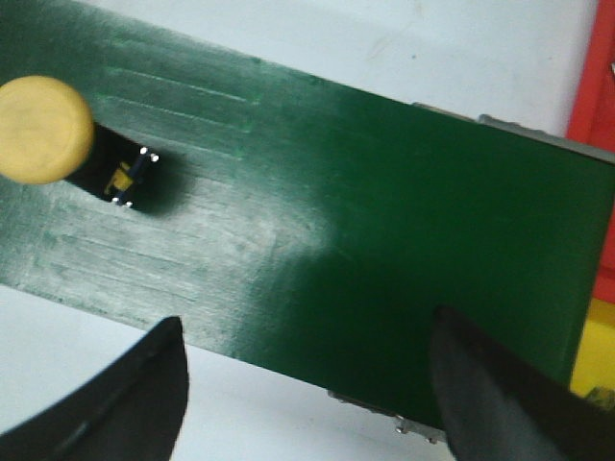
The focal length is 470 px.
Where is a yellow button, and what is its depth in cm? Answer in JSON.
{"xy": [45, 117], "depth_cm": 13.8}
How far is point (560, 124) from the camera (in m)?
0.307
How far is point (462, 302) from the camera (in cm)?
22.9
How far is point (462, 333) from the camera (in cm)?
9.7
